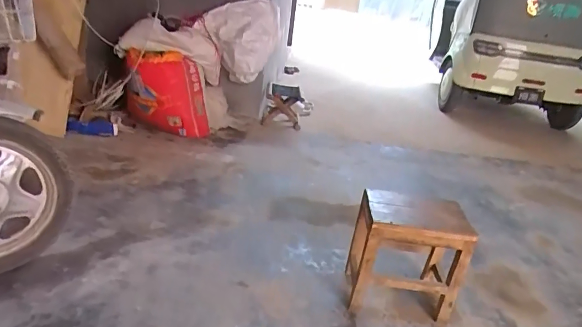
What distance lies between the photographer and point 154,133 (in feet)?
7.184

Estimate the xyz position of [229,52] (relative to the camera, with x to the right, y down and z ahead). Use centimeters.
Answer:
(-34.5, -62.7, 231.7)

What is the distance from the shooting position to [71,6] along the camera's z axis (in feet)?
6.185

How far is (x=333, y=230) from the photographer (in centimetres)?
144.6

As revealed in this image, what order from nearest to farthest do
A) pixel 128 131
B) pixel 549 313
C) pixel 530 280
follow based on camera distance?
pixel 549 313, pixel 530 280, pixel 128 131

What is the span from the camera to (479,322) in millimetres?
1111

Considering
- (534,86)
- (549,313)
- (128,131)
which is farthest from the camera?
(534,86)

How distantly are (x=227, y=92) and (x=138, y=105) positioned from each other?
0.633 metres

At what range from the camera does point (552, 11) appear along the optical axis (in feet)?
7.280

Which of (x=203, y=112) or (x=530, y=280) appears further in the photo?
(x=203, y=112)

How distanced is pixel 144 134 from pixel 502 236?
67.36 inches

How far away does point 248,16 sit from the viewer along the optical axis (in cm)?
226.3

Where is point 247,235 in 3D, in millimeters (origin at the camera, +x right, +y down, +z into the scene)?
(-141, 236, 1332)

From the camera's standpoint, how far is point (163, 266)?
117.9 cm

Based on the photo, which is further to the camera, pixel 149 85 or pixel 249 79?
pixel 249 79

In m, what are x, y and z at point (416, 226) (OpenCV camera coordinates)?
(0.305, 0.154, 0.960)

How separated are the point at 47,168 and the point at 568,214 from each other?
1741 mm

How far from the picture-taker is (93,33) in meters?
2.149

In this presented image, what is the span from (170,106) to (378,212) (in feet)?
4.703

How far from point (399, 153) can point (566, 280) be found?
3.152 ft

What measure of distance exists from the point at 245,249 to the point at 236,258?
3.9 cm

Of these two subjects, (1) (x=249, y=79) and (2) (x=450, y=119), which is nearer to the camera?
(1) (x=249, y=79)

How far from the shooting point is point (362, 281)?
1008mm
